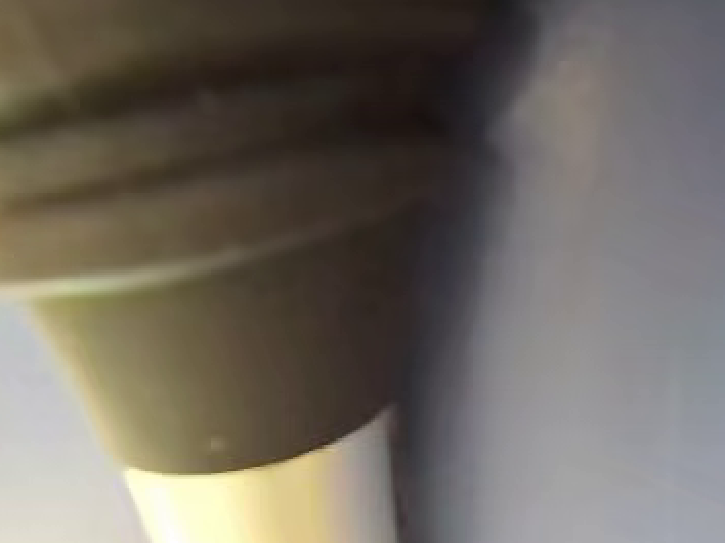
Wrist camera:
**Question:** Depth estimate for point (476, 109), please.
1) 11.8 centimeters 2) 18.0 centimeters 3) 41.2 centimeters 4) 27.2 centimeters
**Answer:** 1

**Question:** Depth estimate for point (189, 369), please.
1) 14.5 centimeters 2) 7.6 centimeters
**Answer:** 2

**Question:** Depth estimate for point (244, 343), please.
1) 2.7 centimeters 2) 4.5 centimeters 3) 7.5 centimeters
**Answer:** 3

